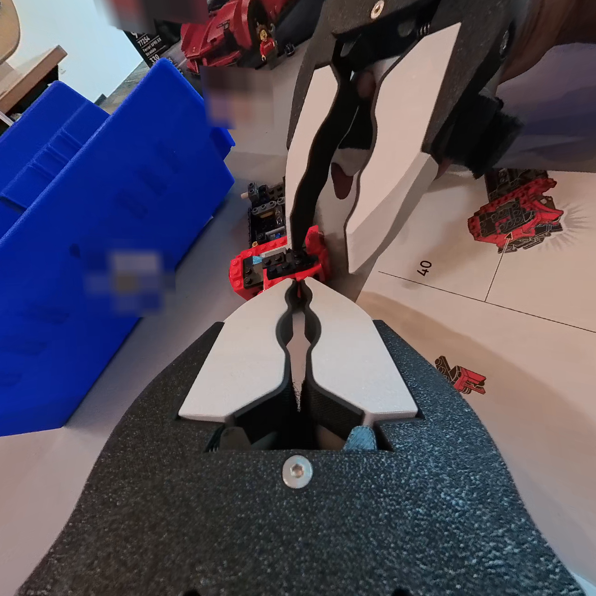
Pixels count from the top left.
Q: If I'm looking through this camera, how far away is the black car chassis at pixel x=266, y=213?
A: About 21.8 centimeters.
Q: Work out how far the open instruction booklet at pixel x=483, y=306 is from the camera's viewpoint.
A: About 13.1 centimeters.
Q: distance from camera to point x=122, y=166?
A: About 16.7 centimeters.
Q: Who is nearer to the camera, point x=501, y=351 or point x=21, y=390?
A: Point x=501, y=351.
